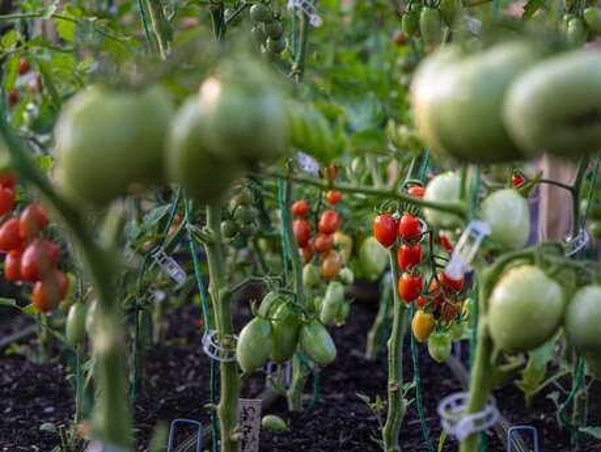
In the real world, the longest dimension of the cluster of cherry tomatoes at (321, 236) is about 4.1 inches.
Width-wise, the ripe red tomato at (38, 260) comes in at 1.3 inches.
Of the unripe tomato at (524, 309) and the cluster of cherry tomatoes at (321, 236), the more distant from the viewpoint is the cluster of cherry tomatoes.
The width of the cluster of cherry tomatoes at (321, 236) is 2.1 inches.
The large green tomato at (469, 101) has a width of 2.7 inches.
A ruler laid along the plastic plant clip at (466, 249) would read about 1.7 inches.
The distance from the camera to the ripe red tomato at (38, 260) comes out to 35.4 inches.
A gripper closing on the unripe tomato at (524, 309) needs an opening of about 2.2 inches.
